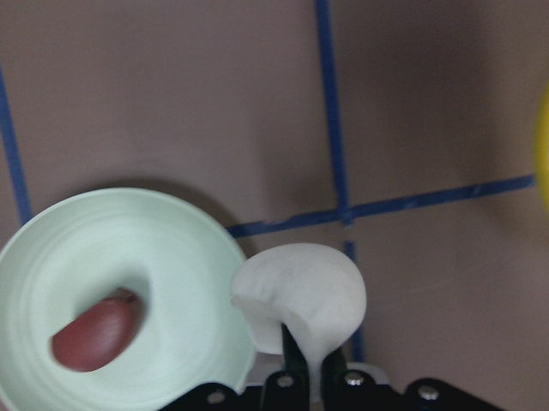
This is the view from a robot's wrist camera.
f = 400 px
> What depth would a depth sensor at the camera report for pixel 373,297?
[A] 31.1 centimetres
[B] 54.1 centimetres
A
> How far is pixel 297,191 from where the picture was taken?
[A] 72.2 centimetres
[B] 20.6 centimetres
[C] 31.3 centimetres
[D] 47.5 centimetres
C
> Is pixel 504,14 in excess of 20 centimetres from the lens?
[A] No
[B] Yes
B
> I'm checking: pixel 69,101 further than 50 centimetres from the camera?
[A] No
[B] Yes
A
